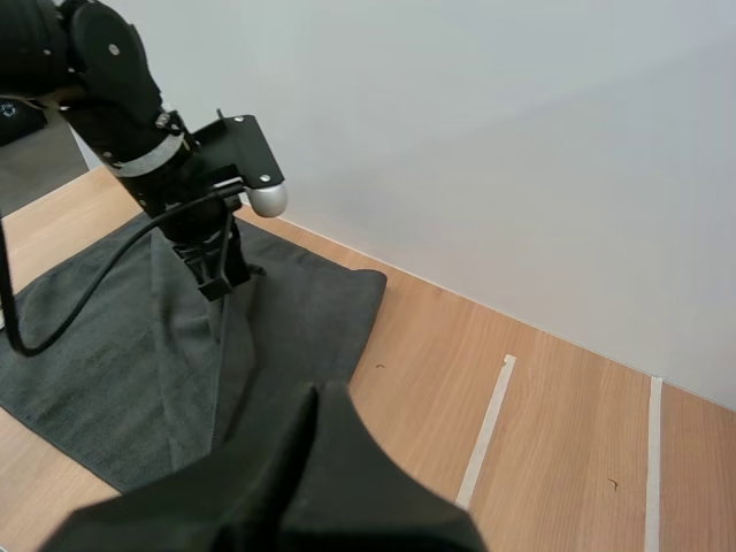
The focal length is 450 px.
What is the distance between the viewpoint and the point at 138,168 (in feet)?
1.01

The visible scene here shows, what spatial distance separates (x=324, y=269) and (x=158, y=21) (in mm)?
348

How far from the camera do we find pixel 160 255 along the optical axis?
0.56 meters

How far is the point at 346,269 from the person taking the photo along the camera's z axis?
1.916ft

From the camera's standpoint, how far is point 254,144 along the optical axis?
36.1 cm

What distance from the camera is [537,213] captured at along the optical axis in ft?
1.49

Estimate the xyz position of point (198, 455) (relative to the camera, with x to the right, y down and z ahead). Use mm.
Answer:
(-157, 161, 404)

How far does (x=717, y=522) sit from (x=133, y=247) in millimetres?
699

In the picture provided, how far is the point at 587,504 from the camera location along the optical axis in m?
0.41

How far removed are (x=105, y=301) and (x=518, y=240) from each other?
0.47m

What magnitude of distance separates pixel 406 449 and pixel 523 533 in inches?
4.89

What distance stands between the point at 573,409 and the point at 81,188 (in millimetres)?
716

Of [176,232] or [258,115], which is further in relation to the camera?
[258,115]

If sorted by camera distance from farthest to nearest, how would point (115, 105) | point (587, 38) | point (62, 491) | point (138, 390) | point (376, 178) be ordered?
point (376, 178), point (138, 390), point (62, 491), point (587, 38), point (115, 105)

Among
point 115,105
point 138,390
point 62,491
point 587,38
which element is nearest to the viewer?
point 115,105

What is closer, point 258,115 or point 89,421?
point 89,421

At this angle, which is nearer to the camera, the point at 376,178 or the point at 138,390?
the point at 138,390

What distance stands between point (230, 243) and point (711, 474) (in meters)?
0.52

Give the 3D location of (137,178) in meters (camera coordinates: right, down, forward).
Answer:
(-0.166, -0.071, 0.315)

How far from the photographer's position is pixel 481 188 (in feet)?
1.52

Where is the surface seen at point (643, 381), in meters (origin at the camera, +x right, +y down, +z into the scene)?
(0.316, 0.119, 0.516)

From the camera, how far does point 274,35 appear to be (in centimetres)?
45.6

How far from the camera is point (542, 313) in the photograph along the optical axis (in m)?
0.54
